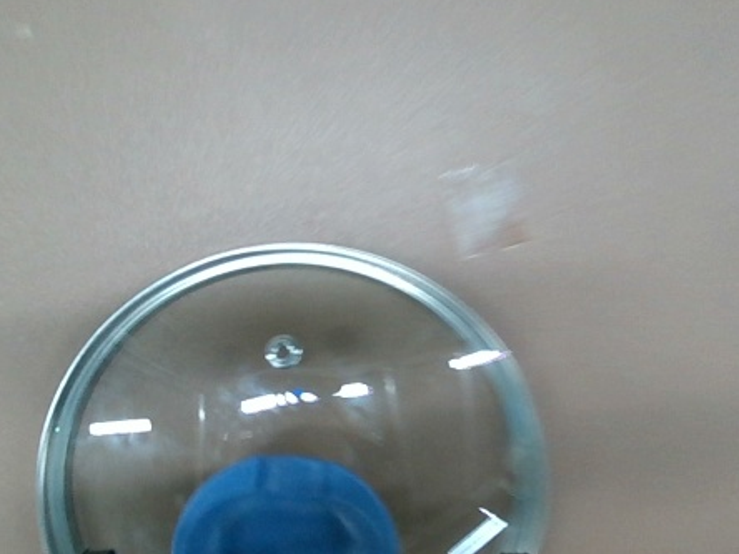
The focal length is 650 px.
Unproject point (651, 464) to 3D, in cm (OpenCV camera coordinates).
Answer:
(10.3, 6.9, 23.3)

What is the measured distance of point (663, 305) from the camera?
0.752 feet

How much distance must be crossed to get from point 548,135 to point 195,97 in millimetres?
118

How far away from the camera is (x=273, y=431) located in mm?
220

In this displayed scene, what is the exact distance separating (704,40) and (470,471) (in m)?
0.167

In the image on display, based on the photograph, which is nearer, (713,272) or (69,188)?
(69,188)

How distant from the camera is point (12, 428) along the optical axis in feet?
0.697

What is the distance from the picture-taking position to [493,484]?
227 mm

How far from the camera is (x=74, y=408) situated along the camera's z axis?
0.213 m

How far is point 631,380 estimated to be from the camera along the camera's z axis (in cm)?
23.0

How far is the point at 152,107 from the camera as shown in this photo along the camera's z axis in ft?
0.691

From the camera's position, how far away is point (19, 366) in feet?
0.694

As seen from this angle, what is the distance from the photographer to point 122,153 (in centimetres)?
21.1

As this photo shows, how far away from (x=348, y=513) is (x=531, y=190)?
122 millimetres

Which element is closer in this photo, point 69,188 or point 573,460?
point 69,188

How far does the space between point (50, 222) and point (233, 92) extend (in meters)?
0.074

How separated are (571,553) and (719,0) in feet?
0.652

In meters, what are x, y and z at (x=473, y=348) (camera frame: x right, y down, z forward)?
(0.036, 0.025, 0.224)

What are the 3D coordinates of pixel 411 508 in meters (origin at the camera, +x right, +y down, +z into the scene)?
(0.015, 0.083, 0.226)
